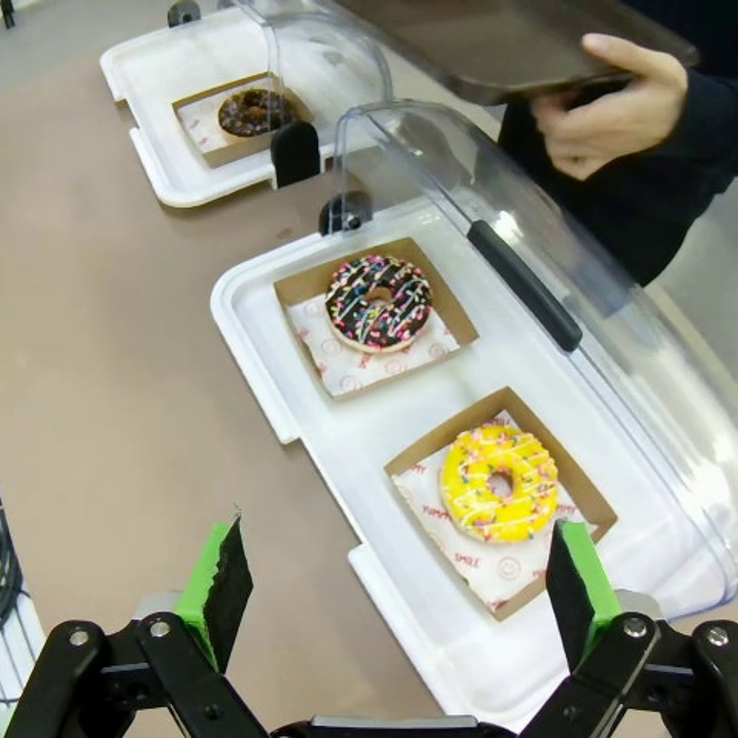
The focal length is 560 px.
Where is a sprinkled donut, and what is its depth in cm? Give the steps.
Location: (377, 299)
Endpoints: (326, 304), (431, 304)
Apparent size = 431 - 326 = 105 px
Real size ≈ 9.0 cm
Distance from the camera = focal length × real size / apparent size = 560 × 9.0 / 105 = 48.0 cm
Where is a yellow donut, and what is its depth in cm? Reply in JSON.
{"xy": [486, 452], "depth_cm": 41.9}
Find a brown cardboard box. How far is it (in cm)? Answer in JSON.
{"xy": [581, 491], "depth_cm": 42.0}
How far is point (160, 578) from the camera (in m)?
0.390
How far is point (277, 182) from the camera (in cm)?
57.8
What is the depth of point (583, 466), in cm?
45.5
